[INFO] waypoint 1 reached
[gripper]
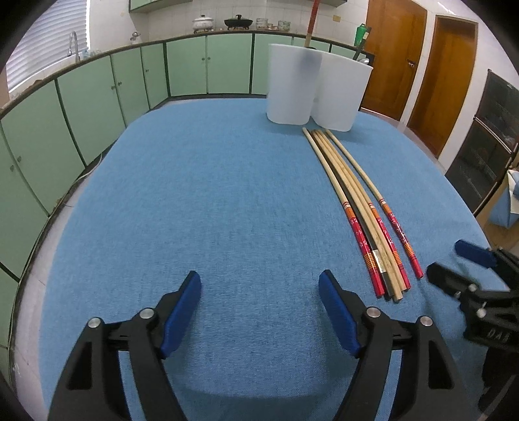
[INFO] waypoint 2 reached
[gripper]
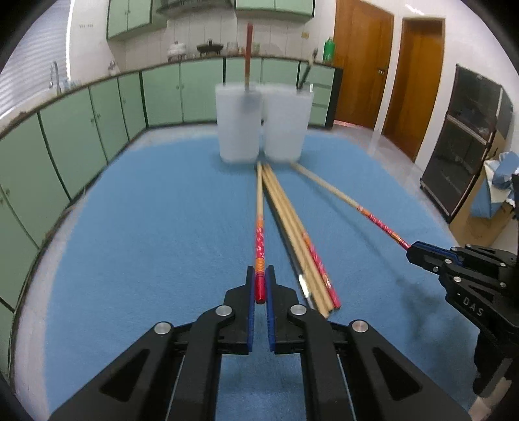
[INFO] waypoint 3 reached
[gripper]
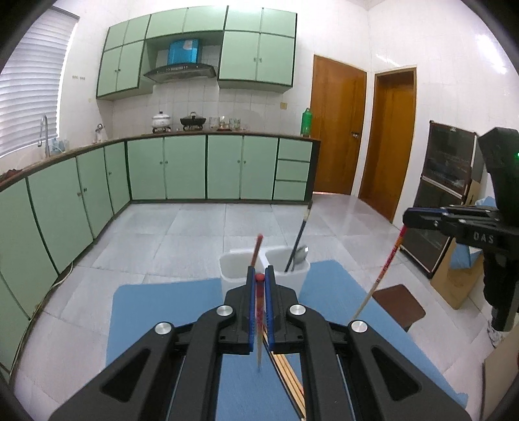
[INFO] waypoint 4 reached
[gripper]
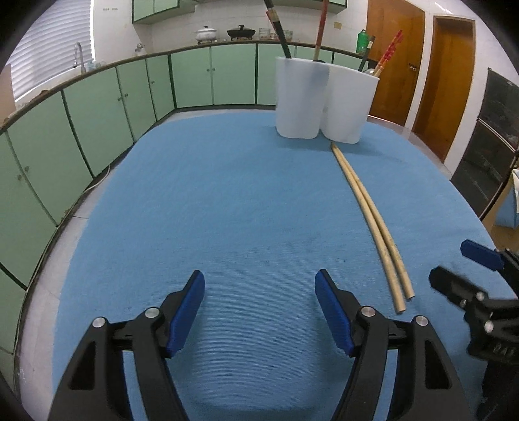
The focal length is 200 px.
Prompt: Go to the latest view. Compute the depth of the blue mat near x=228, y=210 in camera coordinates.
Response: 17.7cm

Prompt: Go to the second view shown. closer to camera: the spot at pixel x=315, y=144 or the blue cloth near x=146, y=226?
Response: The blue cloth near x=146, y=226

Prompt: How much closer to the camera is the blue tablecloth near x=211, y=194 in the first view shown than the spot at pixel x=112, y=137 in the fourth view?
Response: 87.9cm

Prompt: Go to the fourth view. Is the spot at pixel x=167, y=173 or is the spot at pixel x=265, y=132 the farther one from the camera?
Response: The spot at pixel x=265, y=132

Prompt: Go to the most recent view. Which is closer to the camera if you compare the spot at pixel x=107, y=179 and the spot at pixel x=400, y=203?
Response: The spot at pixel x=400, y=203

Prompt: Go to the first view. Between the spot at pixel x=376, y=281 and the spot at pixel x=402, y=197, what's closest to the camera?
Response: The spot at pixel x=376, y=281

